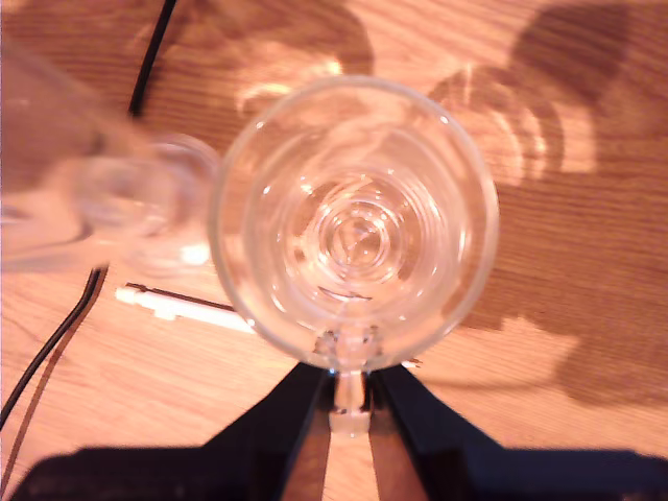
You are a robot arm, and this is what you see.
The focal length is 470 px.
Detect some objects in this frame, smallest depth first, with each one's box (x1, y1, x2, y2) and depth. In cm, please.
1. white pen: [115, 284, 421, 368]; 23.6 cm
2. black cable: [0, 0, 176, 431]; 24.3 cm

